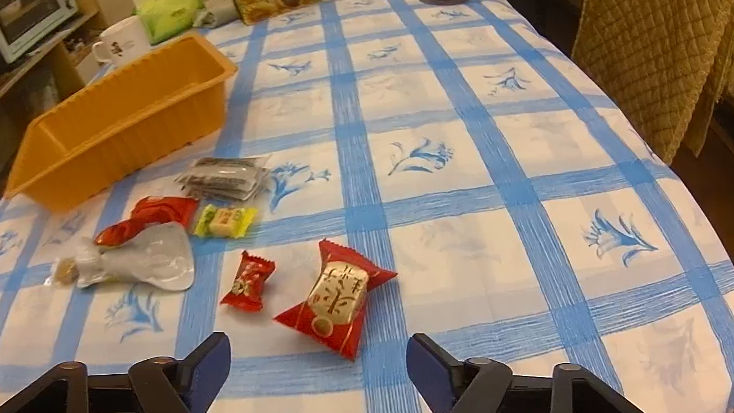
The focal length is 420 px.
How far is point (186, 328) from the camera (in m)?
0.26
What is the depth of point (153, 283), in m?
0.30
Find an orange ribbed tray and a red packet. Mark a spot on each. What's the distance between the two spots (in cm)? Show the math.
Orange ribbed tray: at (58, 172), depth ≈ 34.8 cm
Red packet: at (246, 294), depth ≈ 25.4 cm
Offset in the image plane ≈ 23.4 cm
Depth offset = 34.8 − 25.4 = 9.4 cm
Total distance = √(offset in the image plane² + depth offset²) = √(23.4² + 9.4²) = 25.2 cm
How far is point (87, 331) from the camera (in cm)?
27.8
